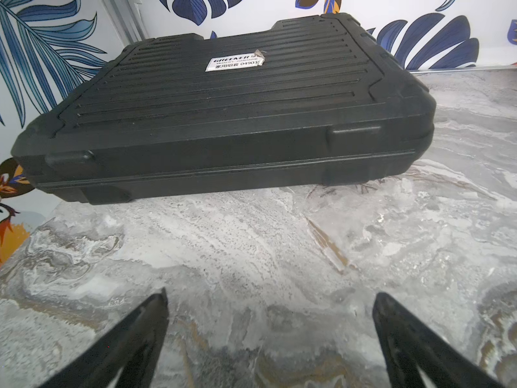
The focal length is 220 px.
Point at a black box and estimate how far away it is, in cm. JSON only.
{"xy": [325, 116], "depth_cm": 15.5}
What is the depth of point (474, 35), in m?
0.328
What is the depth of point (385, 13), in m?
0.331
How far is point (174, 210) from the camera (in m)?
0.211
